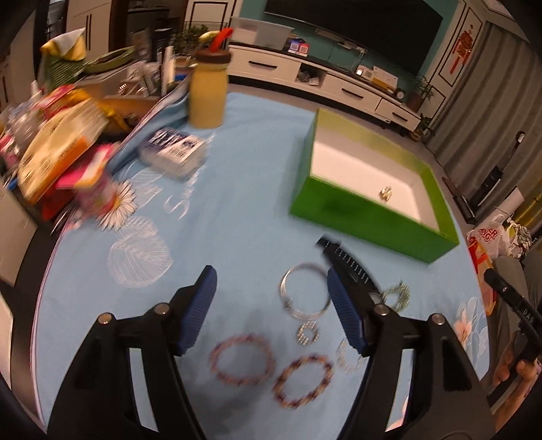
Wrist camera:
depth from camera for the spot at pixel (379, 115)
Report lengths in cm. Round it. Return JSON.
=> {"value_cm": 171}
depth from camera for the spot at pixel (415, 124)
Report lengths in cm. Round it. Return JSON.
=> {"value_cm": 172}
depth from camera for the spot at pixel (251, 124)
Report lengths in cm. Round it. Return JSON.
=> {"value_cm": 37}
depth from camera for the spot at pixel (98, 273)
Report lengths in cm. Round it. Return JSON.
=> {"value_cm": 16}
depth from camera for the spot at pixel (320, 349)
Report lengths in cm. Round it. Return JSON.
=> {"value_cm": 17}
